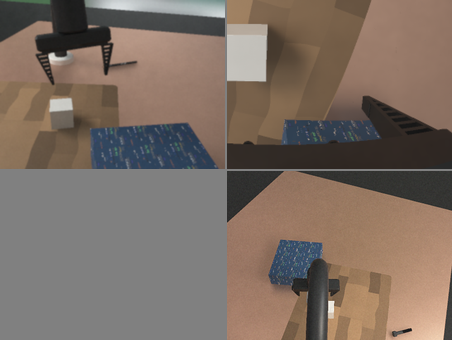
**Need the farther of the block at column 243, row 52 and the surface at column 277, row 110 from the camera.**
the surface at column 277, row 110

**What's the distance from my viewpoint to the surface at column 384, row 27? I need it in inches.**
roughly 10.8in

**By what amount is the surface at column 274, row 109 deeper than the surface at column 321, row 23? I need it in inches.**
roughly 1.5in

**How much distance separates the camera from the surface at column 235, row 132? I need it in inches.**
roughly 11.2in

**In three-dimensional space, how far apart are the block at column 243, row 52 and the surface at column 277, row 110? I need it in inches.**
roughly 4.8in

